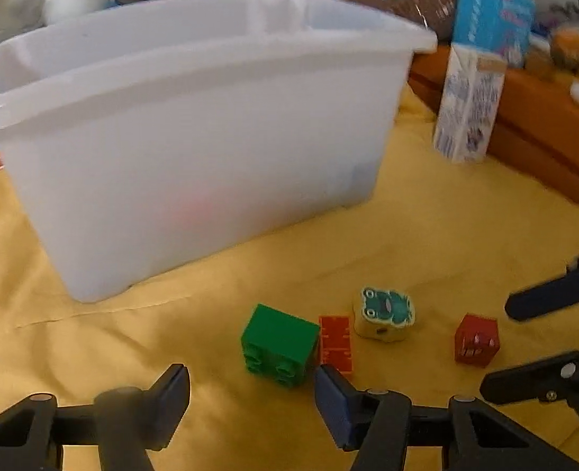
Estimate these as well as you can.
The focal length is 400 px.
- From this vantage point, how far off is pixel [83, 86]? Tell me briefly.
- The distance from the camera to pixel [83, 86] is 127 mm.
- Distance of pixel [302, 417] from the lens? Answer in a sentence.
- The estimated depth of pixel [302, 417] from the camera is 164 mm.
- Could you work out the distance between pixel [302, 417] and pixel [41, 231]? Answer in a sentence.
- The direct distance between pixel [302, 417] and pixel [41, 231] works out to 157 mm.
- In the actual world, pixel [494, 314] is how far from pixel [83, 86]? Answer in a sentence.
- The vector from pixel [494, 314] to pixel [83, 86] has a length of 247 mm.
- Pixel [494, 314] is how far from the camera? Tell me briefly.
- The image puts pixel [494, 314] at a depth of 218 mm.
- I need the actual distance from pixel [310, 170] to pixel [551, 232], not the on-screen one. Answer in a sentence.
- A straight line from pixel [310, 170] to pixel [551, 232] would be 215 mm long.
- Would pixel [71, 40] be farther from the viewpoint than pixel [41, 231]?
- yes
